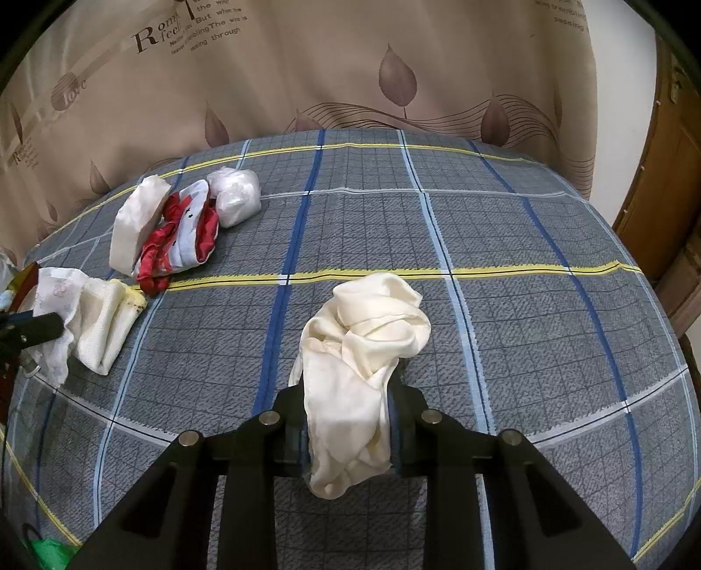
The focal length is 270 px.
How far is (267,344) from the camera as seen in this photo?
14.0cm

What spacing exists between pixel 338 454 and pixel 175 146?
468 mm

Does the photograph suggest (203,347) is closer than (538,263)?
Yes

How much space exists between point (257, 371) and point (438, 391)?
9.1cm

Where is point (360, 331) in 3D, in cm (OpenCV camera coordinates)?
(0.4, 1.3, 10.2)

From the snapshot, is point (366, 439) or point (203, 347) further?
point (203, 347)

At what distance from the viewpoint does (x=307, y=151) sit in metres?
0.298

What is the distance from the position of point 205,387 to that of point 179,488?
0.087 m

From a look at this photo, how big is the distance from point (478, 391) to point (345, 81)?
14.83 inches

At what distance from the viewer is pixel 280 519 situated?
0.270 ft

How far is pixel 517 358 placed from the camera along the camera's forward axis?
12.2 cm

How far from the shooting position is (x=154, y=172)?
32.6 cm

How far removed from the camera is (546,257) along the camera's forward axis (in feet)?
0.545

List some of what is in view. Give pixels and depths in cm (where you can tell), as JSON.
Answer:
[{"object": "crumpled cream silky cloth", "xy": [373, 324], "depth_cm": 10.2}, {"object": "folded cream towel", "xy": [104, 324]}]

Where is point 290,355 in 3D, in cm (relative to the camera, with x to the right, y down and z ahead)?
(-3.0, 3.0, 13.5)

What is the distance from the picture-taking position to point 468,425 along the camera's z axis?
0.104 meters

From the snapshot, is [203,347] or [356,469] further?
[203,347]

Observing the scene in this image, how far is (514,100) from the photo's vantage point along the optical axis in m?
0.266
